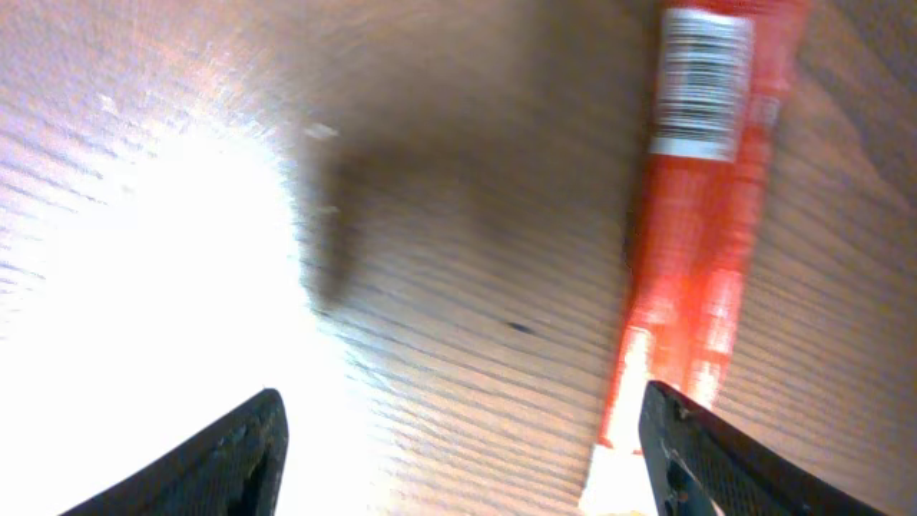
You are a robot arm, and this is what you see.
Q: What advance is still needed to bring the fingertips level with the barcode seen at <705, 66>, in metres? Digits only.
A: 0.048
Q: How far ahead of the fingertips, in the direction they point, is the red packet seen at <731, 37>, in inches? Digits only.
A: 1.9
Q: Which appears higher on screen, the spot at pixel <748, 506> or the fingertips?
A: the fingertips
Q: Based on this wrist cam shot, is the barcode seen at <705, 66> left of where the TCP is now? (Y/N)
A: N
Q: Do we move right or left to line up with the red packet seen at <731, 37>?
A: right
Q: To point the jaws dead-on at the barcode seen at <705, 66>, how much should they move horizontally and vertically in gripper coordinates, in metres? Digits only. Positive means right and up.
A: [0.060, 0.066]
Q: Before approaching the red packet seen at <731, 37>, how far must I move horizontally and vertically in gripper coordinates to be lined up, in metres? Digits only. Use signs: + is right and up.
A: [0.065, 0.073]
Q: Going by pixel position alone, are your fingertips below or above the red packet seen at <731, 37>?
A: below
